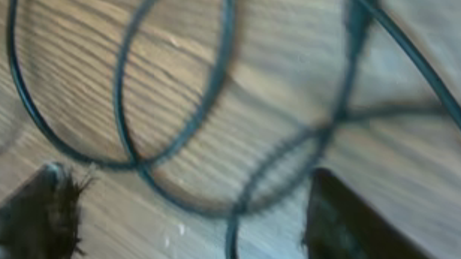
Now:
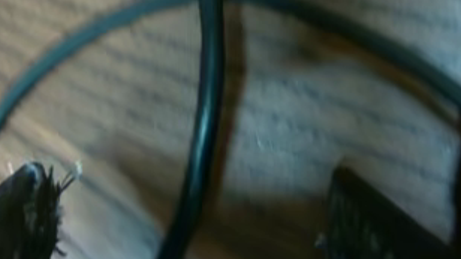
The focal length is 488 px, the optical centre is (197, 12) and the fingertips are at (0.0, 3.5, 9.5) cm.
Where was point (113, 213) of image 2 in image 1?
[194, 62]
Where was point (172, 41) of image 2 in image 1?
out of view
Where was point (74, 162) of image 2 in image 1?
[172, 41]
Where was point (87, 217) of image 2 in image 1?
[182, 67]
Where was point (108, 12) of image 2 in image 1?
out of view
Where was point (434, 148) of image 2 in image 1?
[333, 2]
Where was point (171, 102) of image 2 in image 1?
[214, 5]
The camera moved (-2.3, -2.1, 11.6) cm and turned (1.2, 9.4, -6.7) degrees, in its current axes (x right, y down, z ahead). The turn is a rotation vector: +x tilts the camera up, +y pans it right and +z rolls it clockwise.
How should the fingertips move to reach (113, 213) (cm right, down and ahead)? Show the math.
Same point in image 1: (194, 62)
Lens distortion: small
Corrected for the turn = (194, 62) rotated by (-1.2, -9.4, 6.7) degrees = (107, 68)
Parallax in y = 68 - 213 = -145 px
Pixels from centre = 68 - 12 = 56 px
Depth = (focal length * move down - pixels from centre * move ahead) / parallax = (488 * (-2.1) - 56 * 11.6) / (-145) = (-1024.8 - 649.6) / (-145) = -1674.4 / (-145) = 11.5 cm
Right of the camera = (x - centre x) * depth / focal length = (113 - 197) * 11.5 / 488 = -2.0 cm
Down from the camera = (y - centre y) * depth / focal length = (213 - 12) * 11.5 / 488 = 4.7 cm
From the fingertips = (right, down, depth) - fingertips = (-2.0, 4.7, 11.5) - (0.0, 3.5, 9.5) = (-2.0, 1.2, 2.0) cm
If I closed now, would that point be between the fingertips? no
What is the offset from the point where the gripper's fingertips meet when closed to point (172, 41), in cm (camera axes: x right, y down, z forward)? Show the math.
Same point in image 1: out of view, so can't triangulate
Estimated depth ~ 11.4 cm
Right of the camera = (x - centre x) * depth / focal length = (172 - 197) * 11.4 / 488 = -0.6 cm
Down from the camera = (y - centre y) * depth / focal length = (41 - 12) * 11.4 / 488 = 0.7 cm
From the fingertips = (right, down, depth) - fingertips = (-0.6, 0.7, 11.4) - (0.0, 3.5, 9.5) = (-0.6, -2.8, 1.9) cm
If I closed now, would that point be between the fingertips? no
